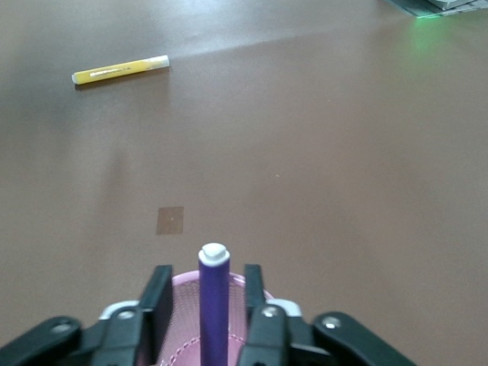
Work out how far the gripper fingertips are from the purple pen at 214,256. (Unit: centimetres) Format: JSON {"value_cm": 1.5}
